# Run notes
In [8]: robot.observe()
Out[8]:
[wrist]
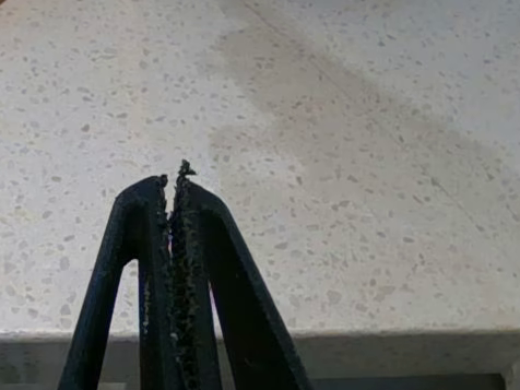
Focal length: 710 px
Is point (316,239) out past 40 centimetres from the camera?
no
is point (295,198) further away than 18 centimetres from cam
yes
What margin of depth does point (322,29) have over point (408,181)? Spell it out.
five centimetres
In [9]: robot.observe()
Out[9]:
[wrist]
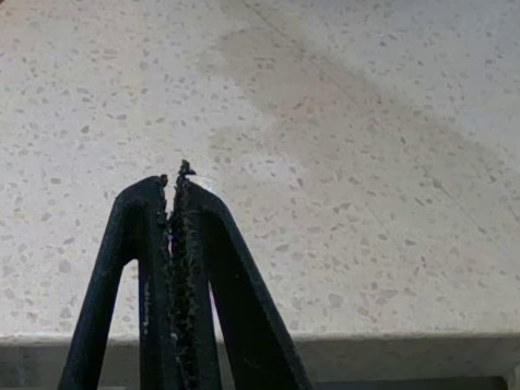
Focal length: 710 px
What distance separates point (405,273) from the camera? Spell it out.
twenty-seven centimetres
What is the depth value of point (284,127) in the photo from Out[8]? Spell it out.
thirty-one centimetres
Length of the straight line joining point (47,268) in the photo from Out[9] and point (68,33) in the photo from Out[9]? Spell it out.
thirteen centimetres
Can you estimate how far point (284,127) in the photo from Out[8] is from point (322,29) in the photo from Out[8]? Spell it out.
seven centimetres
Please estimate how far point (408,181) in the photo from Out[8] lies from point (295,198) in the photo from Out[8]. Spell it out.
five centimetres
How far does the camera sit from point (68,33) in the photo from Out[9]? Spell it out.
thirty-one centimetres
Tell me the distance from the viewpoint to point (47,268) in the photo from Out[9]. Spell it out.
twenty-four centimetres
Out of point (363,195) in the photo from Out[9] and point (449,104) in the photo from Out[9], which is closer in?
point (363,195) in the photo from Out[9]
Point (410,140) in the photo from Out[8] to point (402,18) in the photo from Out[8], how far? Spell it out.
nine centimetres
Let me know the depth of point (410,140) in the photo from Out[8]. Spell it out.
thirty-two centimetres
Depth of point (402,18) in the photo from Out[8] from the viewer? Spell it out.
thirty-eight centimetres
